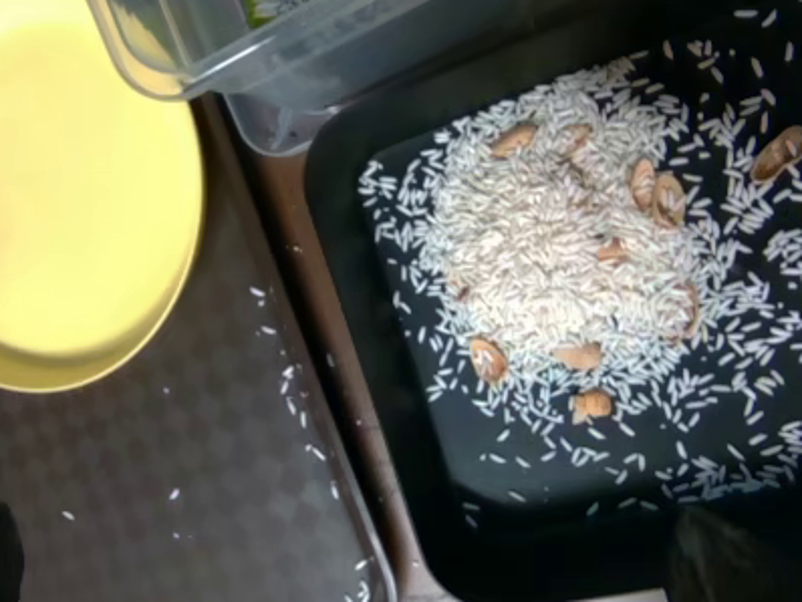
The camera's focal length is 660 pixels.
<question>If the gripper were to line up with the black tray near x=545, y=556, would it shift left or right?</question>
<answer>right</answer>
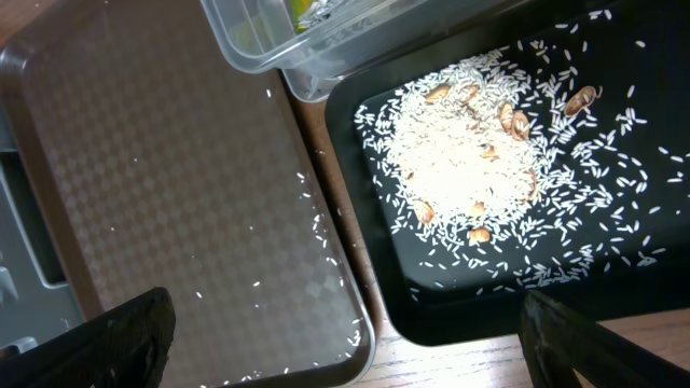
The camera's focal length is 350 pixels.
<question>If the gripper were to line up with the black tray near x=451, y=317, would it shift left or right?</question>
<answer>right</answer>
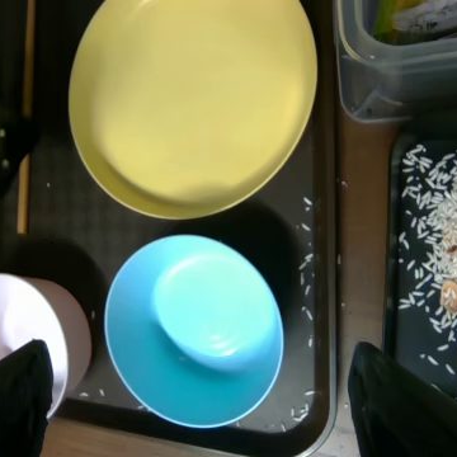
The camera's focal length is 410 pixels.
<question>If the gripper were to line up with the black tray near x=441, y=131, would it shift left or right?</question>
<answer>right</answer>
